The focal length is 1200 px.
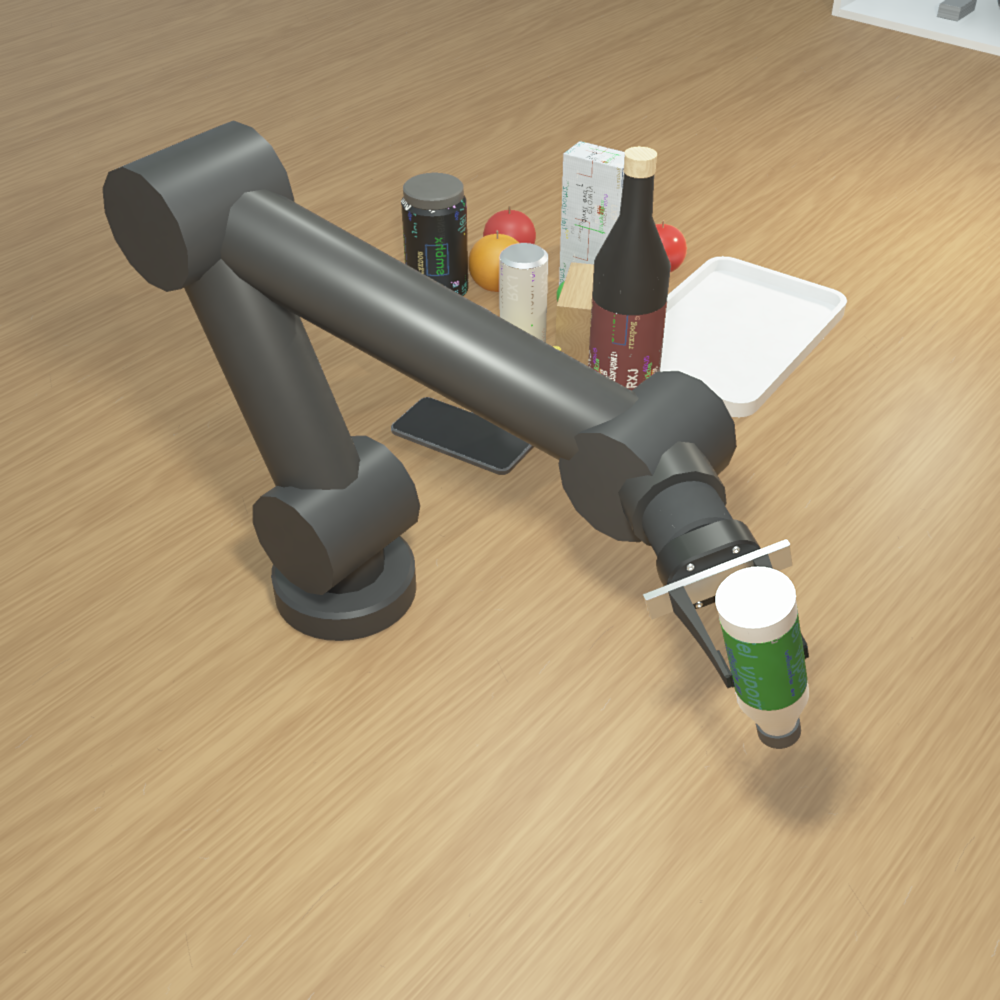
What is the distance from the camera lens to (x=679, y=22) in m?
2.249

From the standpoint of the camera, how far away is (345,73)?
2.061 m

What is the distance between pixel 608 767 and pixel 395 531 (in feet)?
0.884

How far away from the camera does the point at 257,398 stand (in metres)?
0.958

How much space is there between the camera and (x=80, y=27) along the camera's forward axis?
2238 mm

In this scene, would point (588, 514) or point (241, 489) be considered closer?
point (588, 514)

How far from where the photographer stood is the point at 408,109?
194.3cm

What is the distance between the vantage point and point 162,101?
1.970 metres

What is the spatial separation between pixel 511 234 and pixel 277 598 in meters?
0.659

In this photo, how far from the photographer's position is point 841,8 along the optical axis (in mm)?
2264

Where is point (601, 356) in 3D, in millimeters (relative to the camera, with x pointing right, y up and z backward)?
(104, 147, -1226)

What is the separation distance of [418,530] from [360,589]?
0.130 m

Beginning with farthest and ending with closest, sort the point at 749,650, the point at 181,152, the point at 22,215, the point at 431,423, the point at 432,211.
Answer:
the point at 22,215 > the point at 432,211 > the point at 431,423 > the point at 181,152 > the point at 749,650

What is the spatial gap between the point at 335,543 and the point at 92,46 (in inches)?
62.14

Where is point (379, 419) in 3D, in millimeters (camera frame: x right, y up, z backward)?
(-131, 87, -1303)

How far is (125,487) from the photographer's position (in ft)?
3.989

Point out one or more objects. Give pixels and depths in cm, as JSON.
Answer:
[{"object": "phone", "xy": [461, 435], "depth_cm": 126.7}, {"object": "jar", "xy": [436, 229], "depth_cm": 140.8}]

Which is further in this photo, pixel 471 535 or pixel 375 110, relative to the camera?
pixel 375 110
